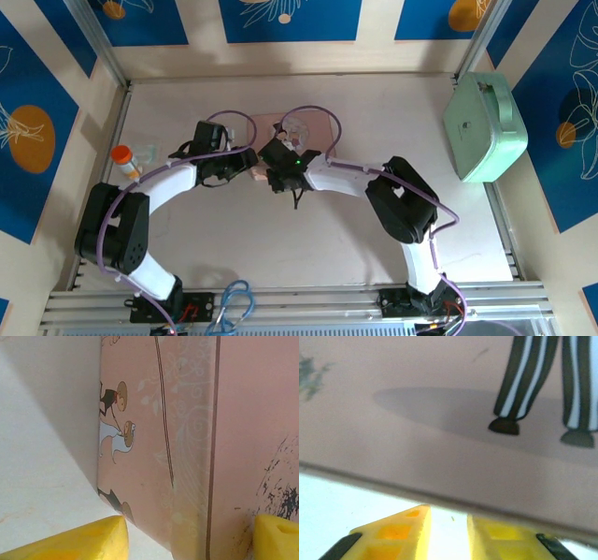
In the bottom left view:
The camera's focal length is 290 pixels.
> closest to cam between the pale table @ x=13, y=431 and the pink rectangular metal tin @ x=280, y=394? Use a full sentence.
Depth-wise, of the pale table @ x=13, y=431 and the pink rectangular metal tin @ x=280, y=394, the nearer is the pink rectangular metal tin.
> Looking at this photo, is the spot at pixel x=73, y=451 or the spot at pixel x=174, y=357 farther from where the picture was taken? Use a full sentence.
Checking the spot at pixel x=73, y=451 against the spot at pixel x=174, y=357, the farther from the camera turns out to be the spot at pixel x=73, y=451.
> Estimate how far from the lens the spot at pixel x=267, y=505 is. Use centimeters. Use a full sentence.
The z-distance from the camera to the spot at pixel x=267, y=505 is 9.8 centimetres.
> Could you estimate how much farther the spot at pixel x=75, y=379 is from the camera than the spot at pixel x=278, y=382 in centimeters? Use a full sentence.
Along the viewing axis, the spot at pixel x=75, y=379 lies beyond the spot at pixel x=278, y=382 by 4.7 centimetres.
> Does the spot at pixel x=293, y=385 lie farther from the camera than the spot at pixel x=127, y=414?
no
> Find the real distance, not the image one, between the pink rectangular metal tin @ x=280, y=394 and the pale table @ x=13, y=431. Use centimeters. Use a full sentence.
The 3D distance between the pink rectangular metal tin @ x=280, y=394 and the pale table @ x=13, y=431 comes to 10.9 centimetres.
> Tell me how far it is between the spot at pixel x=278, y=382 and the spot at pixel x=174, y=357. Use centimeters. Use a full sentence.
Taking depth into account, the spot at pixel x=278, y=382 and the spot at pixel x=174, y=357 are 3.7 centimetres apart.
